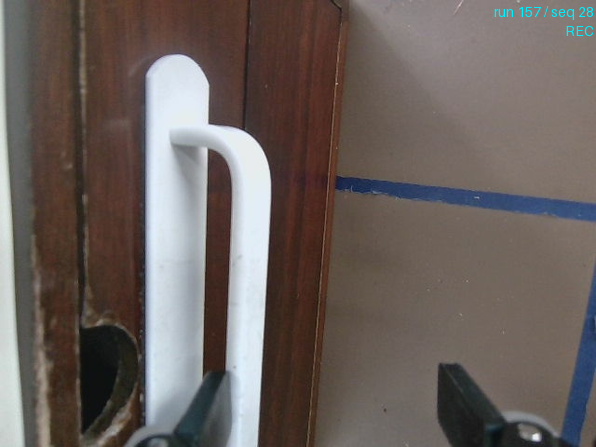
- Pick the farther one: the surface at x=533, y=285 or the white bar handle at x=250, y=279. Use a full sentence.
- Comparing the white bar handle at x=250, y=279 and the surface at x=533, y=285, the more distant object is the surface at x=533, y=285.
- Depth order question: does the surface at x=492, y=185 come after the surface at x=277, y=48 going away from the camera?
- yes
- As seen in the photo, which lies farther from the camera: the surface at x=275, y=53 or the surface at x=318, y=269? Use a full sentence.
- Of the surface at x=275, y=53 and the surface at x=318, y=269, the one sitting further away is the surface at x=318, y=269.
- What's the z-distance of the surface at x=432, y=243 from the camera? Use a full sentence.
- The distance from the camera to the surface at x=432, y=243 is 10.7in.
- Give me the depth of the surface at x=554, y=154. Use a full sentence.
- From the viewpoint of this photo, the surface at x=554, y=154 is 9.3in away.
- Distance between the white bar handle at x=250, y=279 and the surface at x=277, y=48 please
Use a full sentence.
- The 3D distance between the white bar handle at x=250, y=279 and the surface at x=277, y=48 comes to 4.6in.
